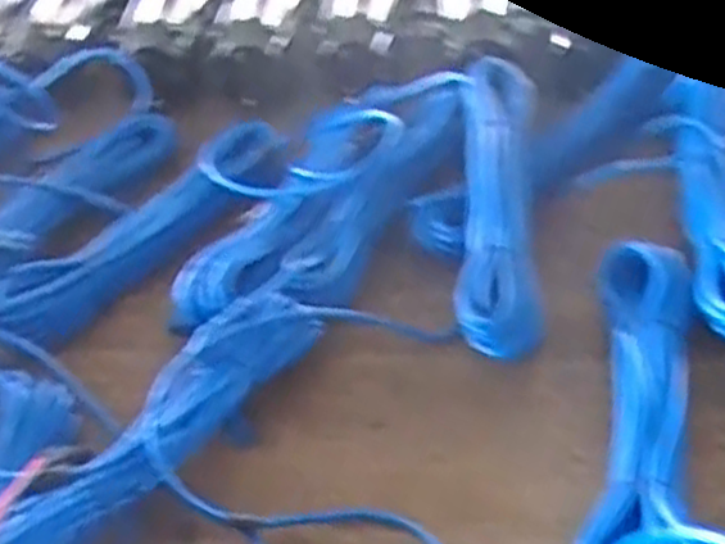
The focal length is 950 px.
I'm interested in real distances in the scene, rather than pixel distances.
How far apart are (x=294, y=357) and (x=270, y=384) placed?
1.39 inches

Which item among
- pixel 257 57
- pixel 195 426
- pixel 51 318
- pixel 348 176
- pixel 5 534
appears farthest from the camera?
pixel 257 57

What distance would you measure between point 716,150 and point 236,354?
48.6cm

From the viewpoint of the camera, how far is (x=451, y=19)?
1.08m

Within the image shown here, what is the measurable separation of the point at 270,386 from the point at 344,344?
8.5 cm

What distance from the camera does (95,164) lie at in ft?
3.33

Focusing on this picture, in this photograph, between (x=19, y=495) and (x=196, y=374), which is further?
(x=196, y=374)

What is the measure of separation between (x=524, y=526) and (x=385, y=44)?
58.9 cm

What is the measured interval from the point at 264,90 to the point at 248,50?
0.05 meters

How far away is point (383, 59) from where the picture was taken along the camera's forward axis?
3.534ft

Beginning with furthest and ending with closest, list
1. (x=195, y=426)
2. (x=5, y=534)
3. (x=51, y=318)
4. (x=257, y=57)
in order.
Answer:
(x=257, y=57), (x=51, y=318), (x=195, y=426), (x=5, y=534)

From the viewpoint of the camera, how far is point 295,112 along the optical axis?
109.0 centimetres

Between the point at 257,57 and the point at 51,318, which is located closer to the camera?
the point at 51,318

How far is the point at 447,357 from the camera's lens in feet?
2.75

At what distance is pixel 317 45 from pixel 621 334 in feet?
1.71

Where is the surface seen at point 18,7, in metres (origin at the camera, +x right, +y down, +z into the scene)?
(-0.438, -0.337, 1.205)

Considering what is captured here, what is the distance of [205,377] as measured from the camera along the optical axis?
0.75 m

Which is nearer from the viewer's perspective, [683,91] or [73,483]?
[73,483]

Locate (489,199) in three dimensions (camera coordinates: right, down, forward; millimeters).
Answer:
(115, -66, 860)

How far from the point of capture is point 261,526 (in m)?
0.68

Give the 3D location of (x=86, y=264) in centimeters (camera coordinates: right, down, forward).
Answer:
(-25.7, -0.7, 88.0)

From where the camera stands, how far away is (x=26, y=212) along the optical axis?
3.090 feet

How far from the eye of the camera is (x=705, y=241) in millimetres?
826
